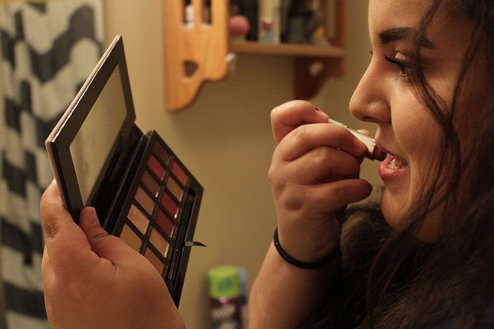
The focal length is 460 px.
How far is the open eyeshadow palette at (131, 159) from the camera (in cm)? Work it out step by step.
Endpoints: (118, 36), (177, 306)
Physical size ≈ 24.5 cm
Size in pixels = √((177 − 118)² + (306 − 36)²) = 276 px
Distance from the camera = focal length × physical size / size in pixels = 460 × 24.5 / 276 = 40.8 cm
